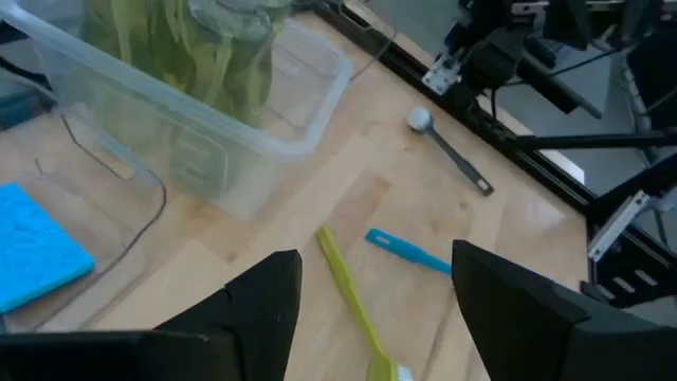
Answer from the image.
In an image editor, if I drag the blue sponge horizontally until it overlaps the gripper, which direction, right or left, do I drag?
Answer:
Right
Want the blue sponge farther from the image centre? Push it from which side, right or left?
Answer:
Right
